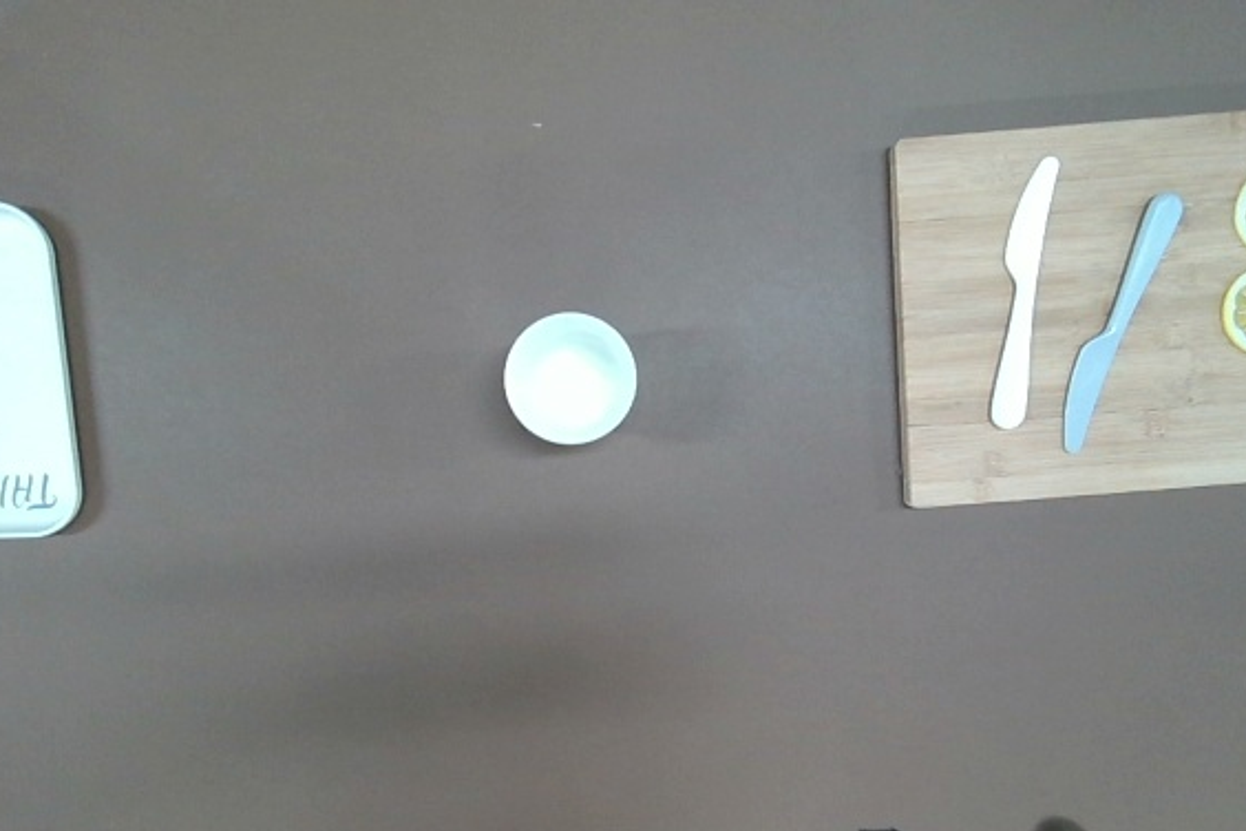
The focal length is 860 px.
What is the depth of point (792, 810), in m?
0.62
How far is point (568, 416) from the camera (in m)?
0.55
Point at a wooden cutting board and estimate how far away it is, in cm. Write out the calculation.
Location: (1194, 409)
Endpoints: (1119, 123), (1148, 489)
Apparent size = √((1148 − 1119)² + (489 − 123)²) = 367 px
Real size ≈ 23.8 cm
Depth = focal length × real size / apparent size = 860 × 23.8 / 367 = 55.8 cm
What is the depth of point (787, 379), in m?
0.58
